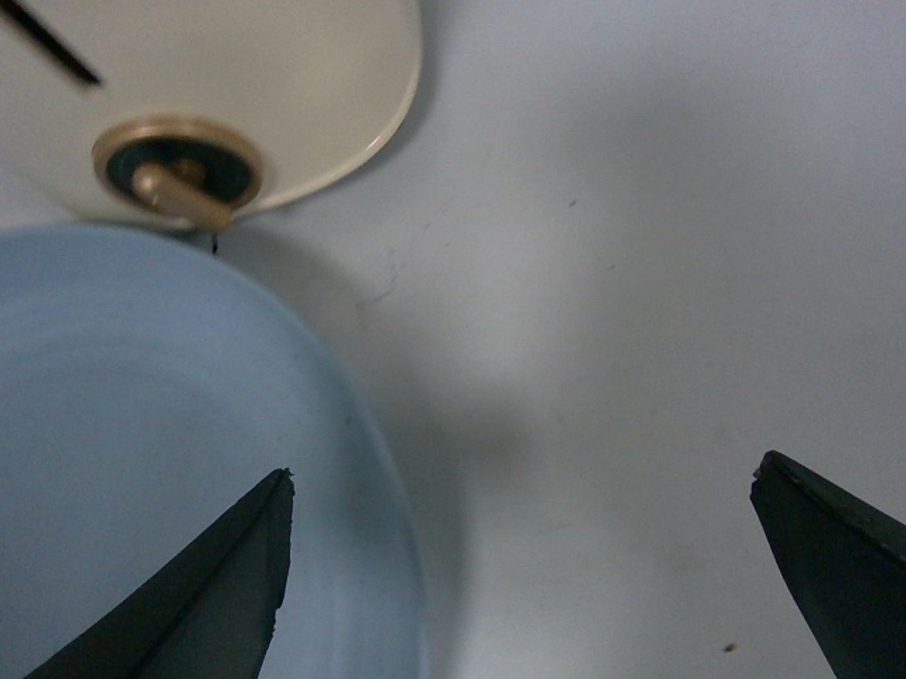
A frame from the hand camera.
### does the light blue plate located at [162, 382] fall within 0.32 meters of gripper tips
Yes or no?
Yes

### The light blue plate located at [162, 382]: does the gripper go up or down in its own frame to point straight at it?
Down

